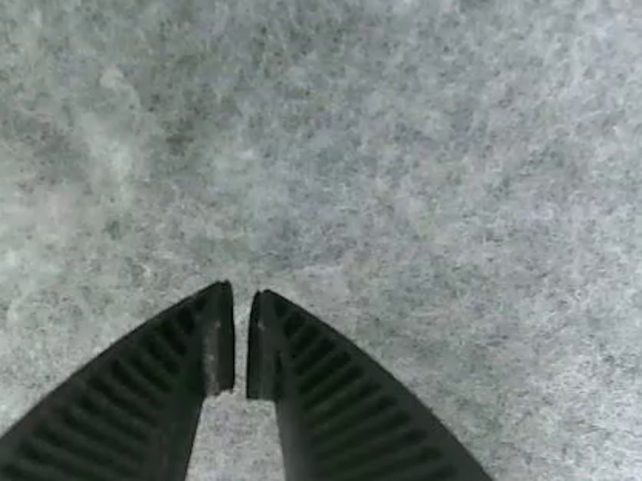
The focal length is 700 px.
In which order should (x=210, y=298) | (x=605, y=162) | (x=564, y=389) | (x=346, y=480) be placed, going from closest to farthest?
(x=346, y=480) → (x=210, y=298) → (x=605, y=162) → (x=564, y=389)

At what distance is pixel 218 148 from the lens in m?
0.148

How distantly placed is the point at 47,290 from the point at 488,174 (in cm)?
10.5

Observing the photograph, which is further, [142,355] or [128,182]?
[128,182]

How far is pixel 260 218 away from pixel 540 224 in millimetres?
61

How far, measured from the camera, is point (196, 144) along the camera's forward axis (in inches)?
5.81

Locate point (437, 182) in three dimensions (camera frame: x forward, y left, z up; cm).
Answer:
(15.2, -2.5, 1.2)

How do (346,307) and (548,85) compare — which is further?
(346,307)

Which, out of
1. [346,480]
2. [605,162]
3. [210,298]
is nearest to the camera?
[346,480]

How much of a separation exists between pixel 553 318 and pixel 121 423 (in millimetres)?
108

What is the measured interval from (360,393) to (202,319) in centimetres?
3.1

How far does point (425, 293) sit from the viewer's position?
0.165 meters

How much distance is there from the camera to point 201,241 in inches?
6.23

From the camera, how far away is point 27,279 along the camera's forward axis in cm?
16.4

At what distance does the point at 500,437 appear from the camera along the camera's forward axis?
184 mm

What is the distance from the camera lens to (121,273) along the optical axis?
0.533 ft

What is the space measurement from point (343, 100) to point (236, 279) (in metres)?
0.049

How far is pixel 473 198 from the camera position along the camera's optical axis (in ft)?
0.506

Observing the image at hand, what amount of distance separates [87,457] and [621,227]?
0.395 feet

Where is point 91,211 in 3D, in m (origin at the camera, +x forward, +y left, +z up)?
(0.155, 0.052, 0.006)

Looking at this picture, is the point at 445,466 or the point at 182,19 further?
the point at 182,19

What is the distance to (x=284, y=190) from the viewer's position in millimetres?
153

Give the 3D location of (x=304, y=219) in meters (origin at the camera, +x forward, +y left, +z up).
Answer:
(0.156, 0.004, 0.005)
